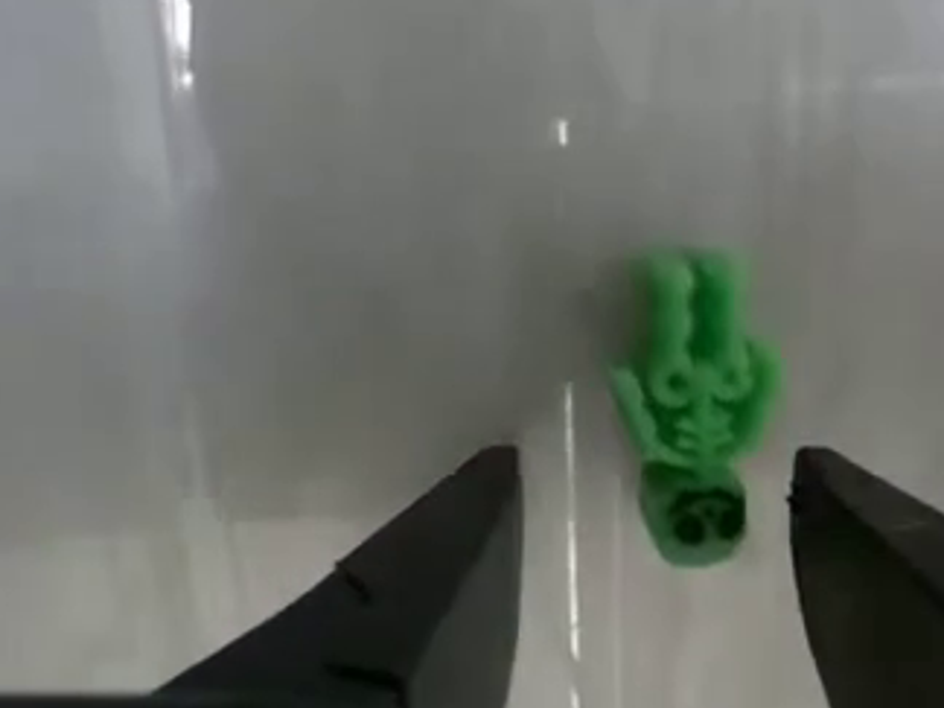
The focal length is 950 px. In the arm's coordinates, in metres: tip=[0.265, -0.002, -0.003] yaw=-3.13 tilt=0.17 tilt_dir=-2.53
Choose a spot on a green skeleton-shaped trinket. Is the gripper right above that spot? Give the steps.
Green skeleton-shaped trinket: pixel (689, 429)
Going straight down, the gripper lands at: (681, 503)
Offset right in the image ≈ -0.001 m
Offset up in the image ≈ 0.011 m
Image right, in the arm's axes = (cos(yaw), sin(yaw)) = (cos(-3.13), sin(-3.13)) = (-1.000, -0.012)
Image up, in the arm's axes = (-sin(yaw), cos(yaw)) = (0.012, -1.000)
Move = offset right * image right + offset up * image up = -0.001 * (-1.000, -0.012) + 0.011 * (0.012, -1.000) = (0.001, -0.011) m
New position = tip + move = (0.265, -0.002) + (0.001, -0.011) = (0.266, -0.013) m
Distance to move = sqrt(0.001^2 + (-0.011)^2) = 0.011 m
Lined up (within 0.02 m)? 0.011 < 0.02, so yes
